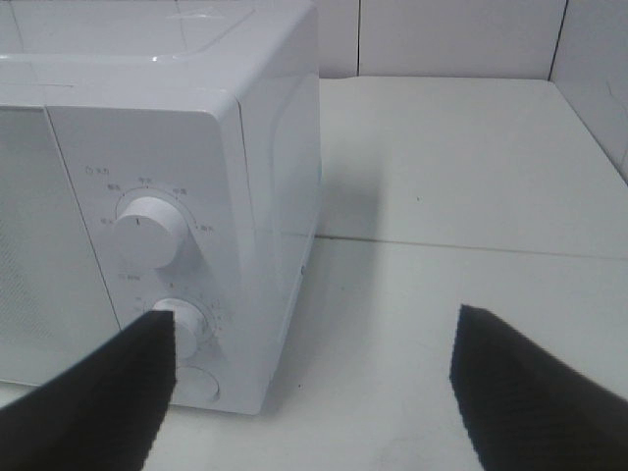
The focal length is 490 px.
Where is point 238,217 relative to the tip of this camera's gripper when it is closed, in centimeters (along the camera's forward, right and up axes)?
(16.4, -4.4, 3.1)

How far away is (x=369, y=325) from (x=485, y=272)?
0.150m

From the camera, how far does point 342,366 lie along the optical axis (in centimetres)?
42.5

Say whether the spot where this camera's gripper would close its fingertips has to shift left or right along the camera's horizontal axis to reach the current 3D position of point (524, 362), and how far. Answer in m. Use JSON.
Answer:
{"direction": "right", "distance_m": 0.038}

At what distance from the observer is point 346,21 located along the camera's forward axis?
38.83 inches

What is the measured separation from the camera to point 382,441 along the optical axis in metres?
0.367

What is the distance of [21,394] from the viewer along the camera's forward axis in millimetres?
408

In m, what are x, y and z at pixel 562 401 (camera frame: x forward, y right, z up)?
(0.077, 0.039, -0.029)

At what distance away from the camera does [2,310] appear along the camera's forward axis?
353mm

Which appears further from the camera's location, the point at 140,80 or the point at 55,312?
the point at 55,312

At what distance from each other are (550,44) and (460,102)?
0.748 ft

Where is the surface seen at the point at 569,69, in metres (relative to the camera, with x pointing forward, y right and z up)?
(0.893, 0.462, 0.265)

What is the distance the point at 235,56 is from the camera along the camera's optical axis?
321 millimetres

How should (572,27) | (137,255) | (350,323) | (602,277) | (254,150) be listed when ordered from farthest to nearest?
(572,27) > (602,277) > (350,323) > (254,150) > (137,255)

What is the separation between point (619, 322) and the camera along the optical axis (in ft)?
1.527

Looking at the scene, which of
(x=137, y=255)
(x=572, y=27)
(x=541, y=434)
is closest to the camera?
(x=541, y=434)

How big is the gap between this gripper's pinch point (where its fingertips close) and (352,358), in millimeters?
327

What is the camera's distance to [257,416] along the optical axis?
0.386 meters

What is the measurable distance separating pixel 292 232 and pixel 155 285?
15.3cm

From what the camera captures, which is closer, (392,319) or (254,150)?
(254,150)

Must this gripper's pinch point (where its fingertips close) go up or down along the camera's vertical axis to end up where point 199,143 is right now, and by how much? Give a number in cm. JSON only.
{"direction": "up", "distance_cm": 6.9}

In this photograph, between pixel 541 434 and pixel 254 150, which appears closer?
pixel 541 434

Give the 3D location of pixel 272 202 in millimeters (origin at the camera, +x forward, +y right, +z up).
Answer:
(359, -31, 10)

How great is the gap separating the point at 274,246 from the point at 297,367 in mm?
120

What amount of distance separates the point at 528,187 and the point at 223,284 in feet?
1.666

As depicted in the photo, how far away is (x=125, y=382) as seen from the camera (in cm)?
9.0

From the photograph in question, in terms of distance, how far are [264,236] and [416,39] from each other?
2.583 feet
